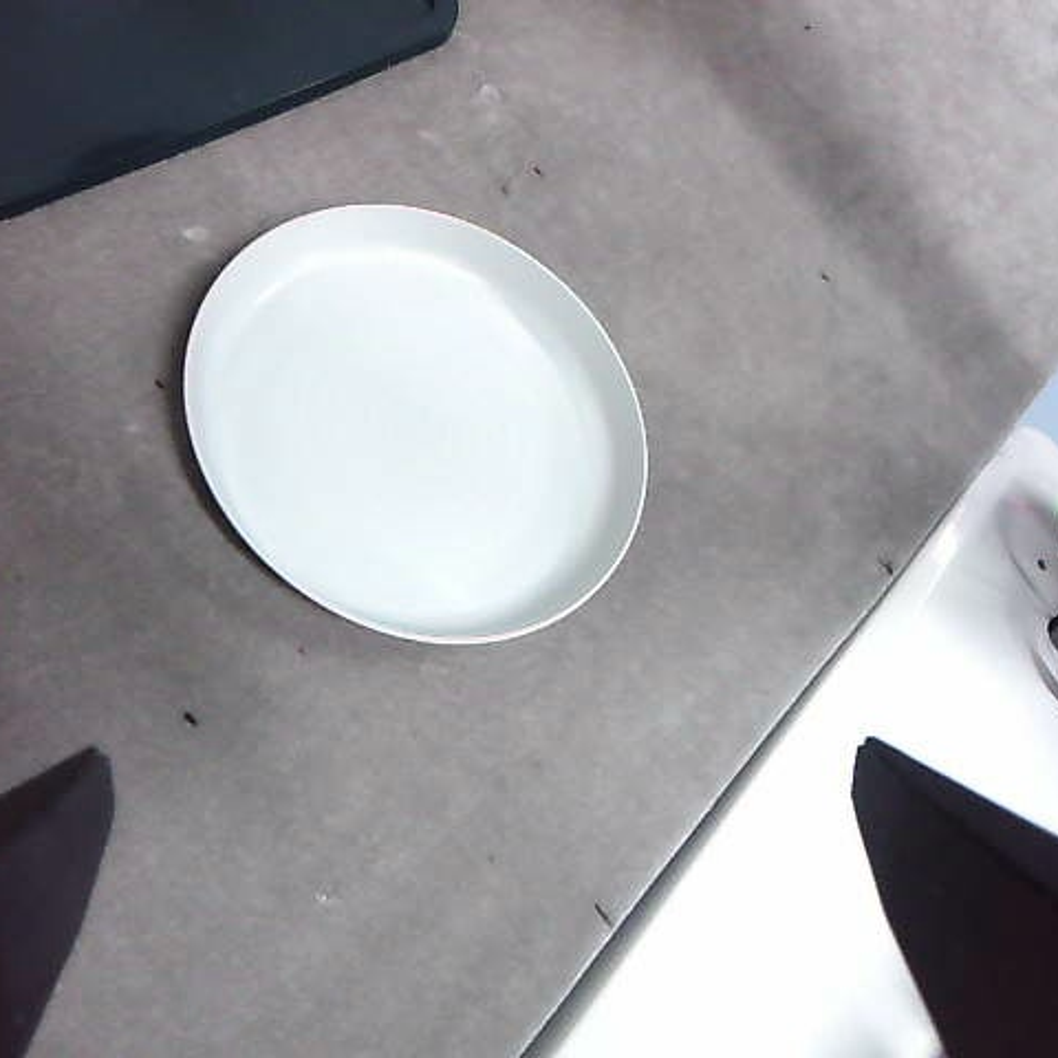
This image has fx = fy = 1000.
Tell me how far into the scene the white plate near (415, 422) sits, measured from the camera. Approx. 15.7 inches
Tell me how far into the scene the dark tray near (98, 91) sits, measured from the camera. Approx. 15.6 inches
